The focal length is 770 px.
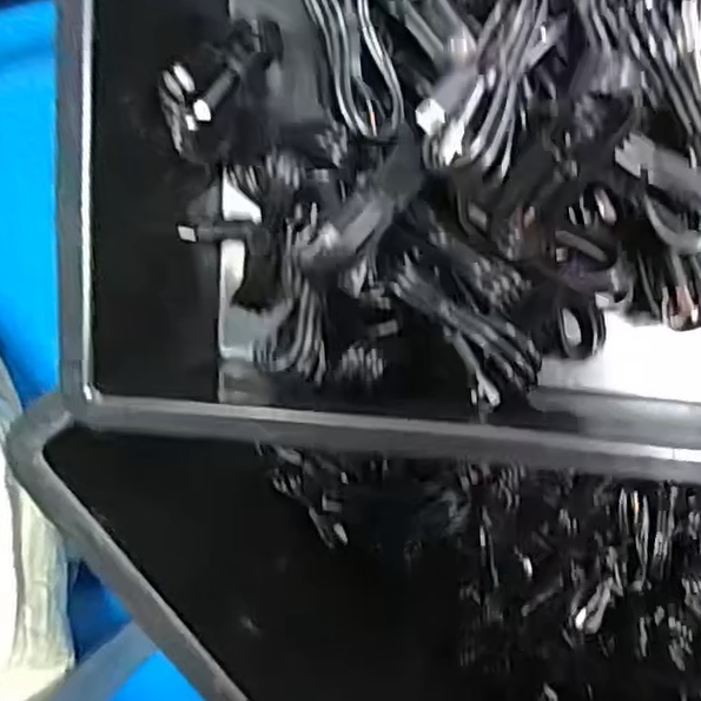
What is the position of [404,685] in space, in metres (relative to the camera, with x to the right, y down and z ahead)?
(0.048, 0.246, 0.557)

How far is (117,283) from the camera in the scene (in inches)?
14.37

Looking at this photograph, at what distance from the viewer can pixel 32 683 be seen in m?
0.792

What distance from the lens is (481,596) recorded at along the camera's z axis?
1.867ft

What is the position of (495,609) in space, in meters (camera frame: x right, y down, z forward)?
(0.118, 0.200, 0.569)

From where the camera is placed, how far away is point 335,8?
296 millimetres

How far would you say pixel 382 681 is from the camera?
0.556 meters

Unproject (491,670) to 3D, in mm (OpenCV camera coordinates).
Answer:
(113, 243, 558)

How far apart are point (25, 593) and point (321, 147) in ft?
1.757

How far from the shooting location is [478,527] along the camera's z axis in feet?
1.827

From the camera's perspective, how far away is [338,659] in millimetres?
558

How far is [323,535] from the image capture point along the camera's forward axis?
56.5 centimetres

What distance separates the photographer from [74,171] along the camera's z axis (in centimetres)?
28.6
